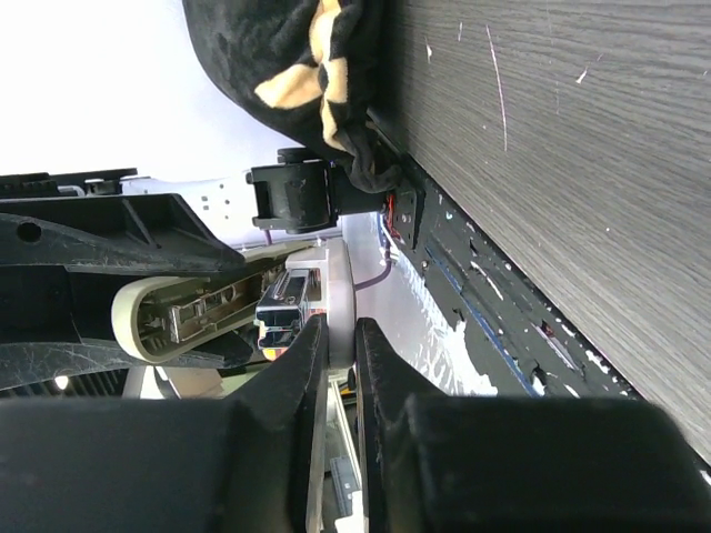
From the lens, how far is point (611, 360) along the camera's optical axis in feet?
0.678

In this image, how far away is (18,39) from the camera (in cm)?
59.3

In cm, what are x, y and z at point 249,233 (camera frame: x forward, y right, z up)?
(47.6, -10.9, 4.1)

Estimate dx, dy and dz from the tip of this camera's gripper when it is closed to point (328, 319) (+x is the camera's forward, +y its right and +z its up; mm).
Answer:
(-19, -4, 4)

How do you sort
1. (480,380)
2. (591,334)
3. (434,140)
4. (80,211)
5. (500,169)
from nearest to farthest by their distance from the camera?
1. (80,211)
2. (591,334)
3. (500,169)
4. (480,380)
5. (434,140)

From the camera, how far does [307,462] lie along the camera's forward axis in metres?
0.063

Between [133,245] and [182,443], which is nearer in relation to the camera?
[182,443]

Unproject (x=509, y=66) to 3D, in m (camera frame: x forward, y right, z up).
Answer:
(0.254, 0.094, 0.121)

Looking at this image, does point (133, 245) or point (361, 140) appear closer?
point (133, 245)

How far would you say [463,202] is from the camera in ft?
1.111

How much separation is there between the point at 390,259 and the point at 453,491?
52.0cm

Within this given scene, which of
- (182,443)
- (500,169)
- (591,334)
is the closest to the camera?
(182,443)

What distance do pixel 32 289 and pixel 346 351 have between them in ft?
0.484

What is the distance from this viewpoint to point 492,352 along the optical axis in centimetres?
32.0

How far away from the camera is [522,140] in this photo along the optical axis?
252 millimetres

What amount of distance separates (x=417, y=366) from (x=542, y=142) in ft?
1.100

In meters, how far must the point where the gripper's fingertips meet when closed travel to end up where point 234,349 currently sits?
0.050

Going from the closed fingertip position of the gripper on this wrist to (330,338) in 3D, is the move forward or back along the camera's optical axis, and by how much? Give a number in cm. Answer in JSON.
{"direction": "back", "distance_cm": 2.1}

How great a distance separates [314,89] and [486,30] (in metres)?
0.190

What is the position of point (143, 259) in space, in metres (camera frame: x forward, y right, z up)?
(0.159, -0.075, 0.004)

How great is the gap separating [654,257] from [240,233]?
38.8cm

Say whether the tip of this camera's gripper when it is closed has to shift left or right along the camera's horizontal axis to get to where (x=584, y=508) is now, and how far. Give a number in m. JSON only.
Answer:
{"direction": "right", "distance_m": 0.018}

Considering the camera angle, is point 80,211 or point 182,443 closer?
point 182,443

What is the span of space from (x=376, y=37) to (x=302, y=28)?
7.4 cm

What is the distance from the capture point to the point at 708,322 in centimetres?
15.7

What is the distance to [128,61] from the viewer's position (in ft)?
2.083

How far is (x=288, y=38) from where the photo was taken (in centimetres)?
40.8
